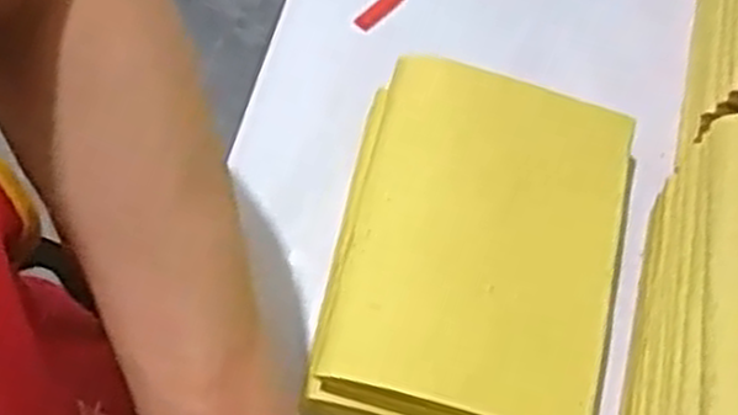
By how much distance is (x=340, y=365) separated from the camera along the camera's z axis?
0.391 metres

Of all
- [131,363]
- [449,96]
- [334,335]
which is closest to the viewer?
[131,363]

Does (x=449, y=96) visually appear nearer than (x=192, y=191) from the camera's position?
No

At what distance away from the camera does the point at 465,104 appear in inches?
17.48

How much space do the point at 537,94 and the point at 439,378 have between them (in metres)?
0.142

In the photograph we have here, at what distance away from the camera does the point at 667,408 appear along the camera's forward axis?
361 millimetres

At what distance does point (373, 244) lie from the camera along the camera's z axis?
41.7 centimetres

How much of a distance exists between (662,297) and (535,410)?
0.077 meters

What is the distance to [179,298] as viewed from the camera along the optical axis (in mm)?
315

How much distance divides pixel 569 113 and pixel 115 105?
0.715 feet

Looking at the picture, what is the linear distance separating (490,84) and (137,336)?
8.39 inches

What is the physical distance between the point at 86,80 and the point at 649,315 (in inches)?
9.93

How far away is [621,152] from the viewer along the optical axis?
0.445 m

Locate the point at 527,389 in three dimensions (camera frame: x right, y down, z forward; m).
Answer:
(0.065, 0.074, 0.398)

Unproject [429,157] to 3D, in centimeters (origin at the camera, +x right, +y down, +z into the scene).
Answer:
(2.7, -2.2, 43.4)

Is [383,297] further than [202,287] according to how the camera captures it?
Yes

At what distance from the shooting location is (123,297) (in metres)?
0.311

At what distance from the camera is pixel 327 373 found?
1.286 ft

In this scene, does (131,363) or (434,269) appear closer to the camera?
(131,363)

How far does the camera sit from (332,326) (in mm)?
401

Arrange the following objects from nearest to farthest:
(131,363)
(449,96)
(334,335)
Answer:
(131,363)
(334,335)
(449,96)

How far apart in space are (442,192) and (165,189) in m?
0.149

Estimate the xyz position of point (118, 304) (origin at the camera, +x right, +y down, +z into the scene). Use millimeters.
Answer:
(-80, 31, 311)
